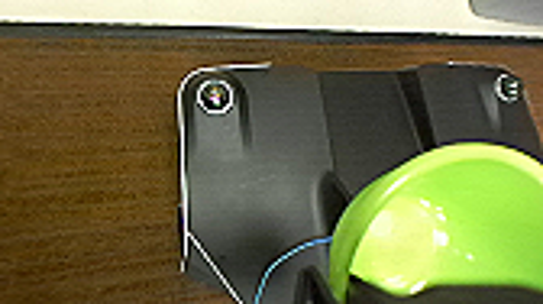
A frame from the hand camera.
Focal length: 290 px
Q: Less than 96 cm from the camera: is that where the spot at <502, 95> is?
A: Yes.
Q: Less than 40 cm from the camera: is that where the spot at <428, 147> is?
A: No.
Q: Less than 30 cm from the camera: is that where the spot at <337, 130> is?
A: No.
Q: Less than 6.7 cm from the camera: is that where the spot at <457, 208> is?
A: No.
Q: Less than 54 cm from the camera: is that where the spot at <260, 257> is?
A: Yes.
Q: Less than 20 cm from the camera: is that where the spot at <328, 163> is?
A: No.
